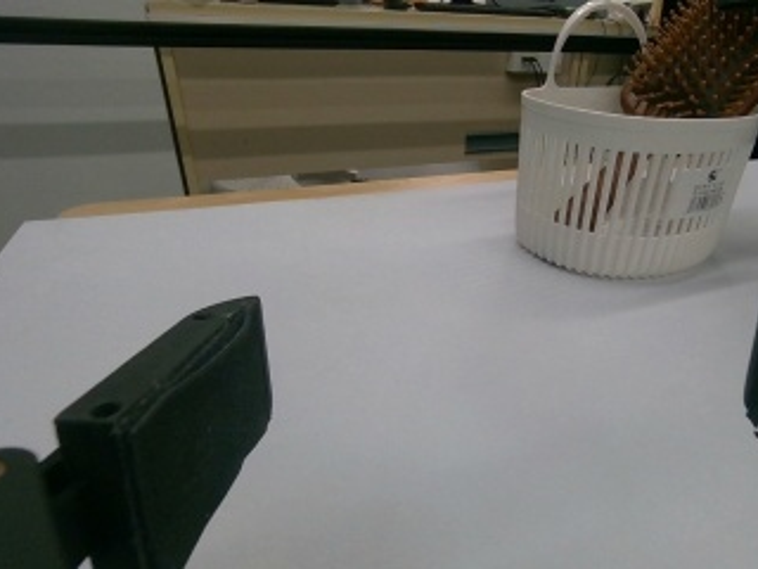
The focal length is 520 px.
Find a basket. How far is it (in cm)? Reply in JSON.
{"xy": [626, 178], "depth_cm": 29.1}
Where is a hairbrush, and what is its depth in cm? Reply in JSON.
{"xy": [714, 62], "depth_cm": 32.4}
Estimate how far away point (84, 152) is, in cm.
119.2
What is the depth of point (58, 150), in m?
1.168
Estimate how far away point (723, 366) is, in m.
0.253
